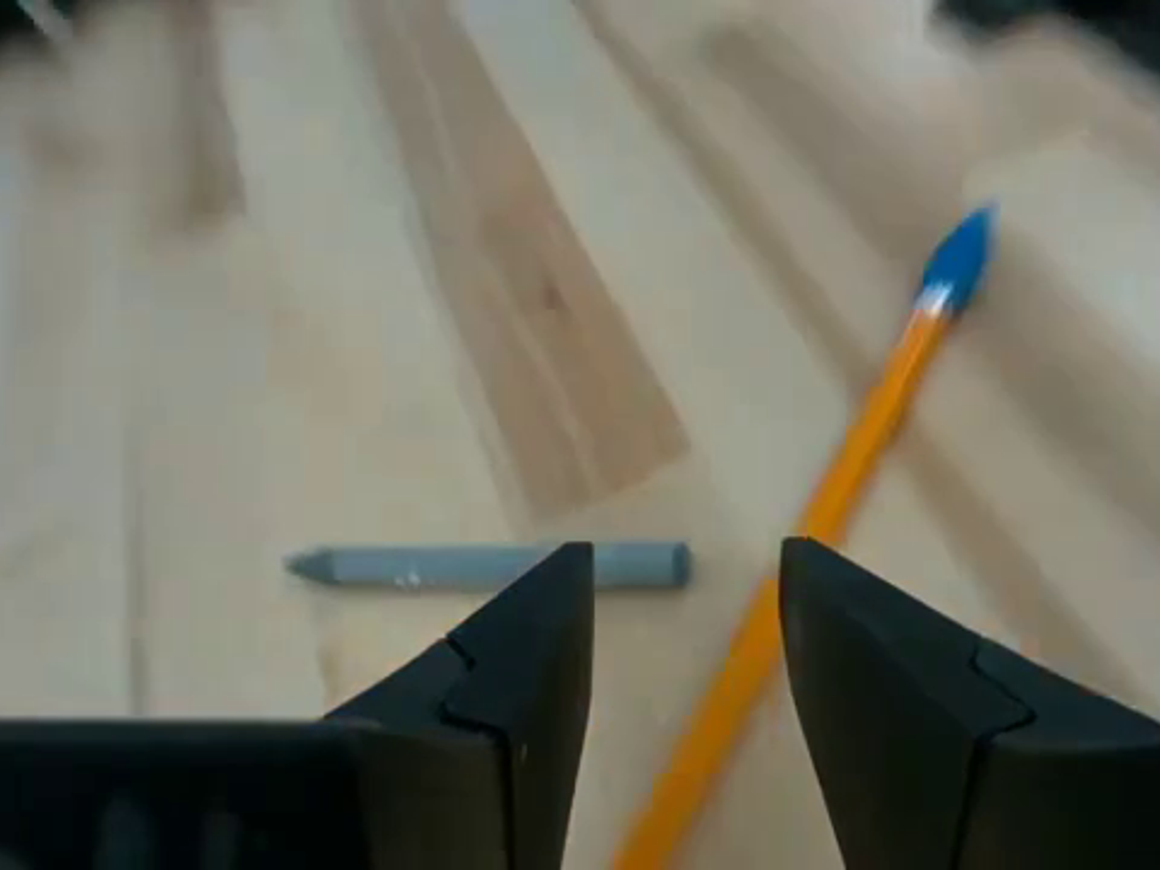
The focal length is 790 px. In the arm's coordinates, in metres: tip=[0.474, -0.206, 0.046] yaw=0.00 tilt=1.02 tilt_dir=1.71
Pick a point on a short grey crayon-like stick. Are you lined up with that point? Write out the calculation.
Short grey crayon-like stick: at (486, 564)
Spot straight below the gripper: (724, 678)
Gap right in the picture ~ -0.046 m
Gap up in the picture ~ 0.026 m
Picture right, in the arm's axes = (cos(yaw), sin(yaw)) = (cos(0.00), sin(0.00)) = (1.000, 0.000)
Picture up, in the arm's axes = (-sin(yaw), cos(yaw)) = (0.000, 1.000)
Move = gap right * picture right + gap up * picture up = -0.046 * (1.000, 0.000) + 0.026 * (0.000, 1.000) = (-0.046, 0.026) m
Goal = tip + move = (0.474, -0.206) + (-0.046, 0.026) = (0.428, -0.180) m
Length of the move = sqrt((-0.046)**2 + 0.026**2) = 0.053 m
Lined up (within 0.02 m)? 0.053 >= 0.02, so no
